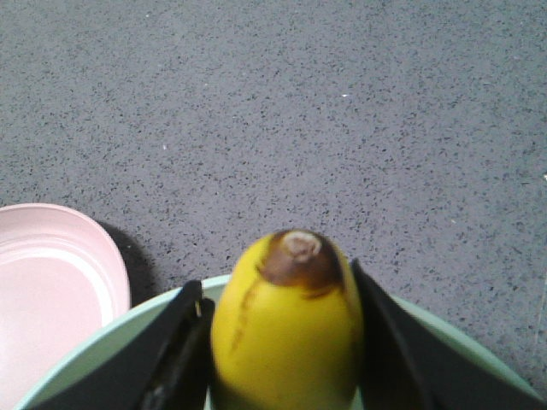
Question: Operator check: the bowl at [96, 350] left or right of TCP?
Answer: left

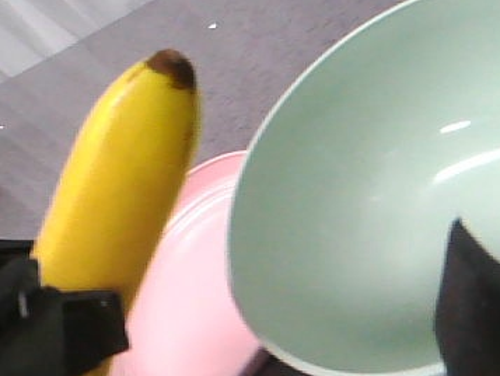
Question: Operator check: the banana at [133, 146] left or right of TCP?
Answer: left

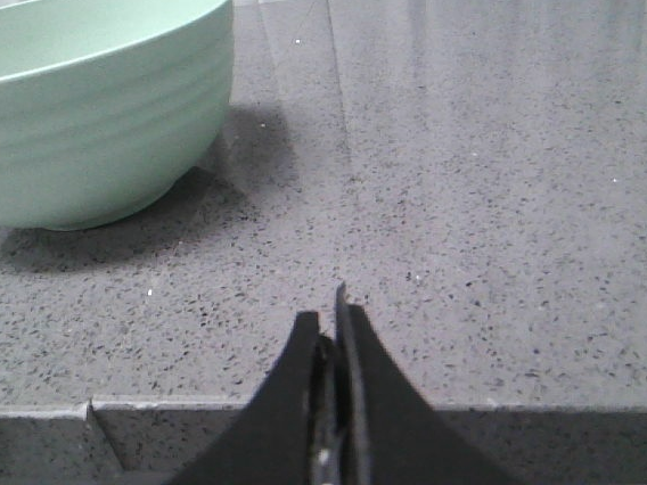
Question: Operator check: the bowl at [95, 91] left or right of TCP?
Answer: left

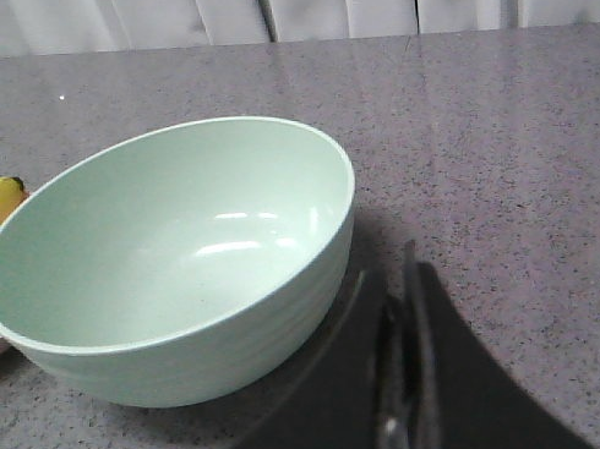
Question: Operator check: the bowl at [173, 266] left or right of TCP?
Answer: left

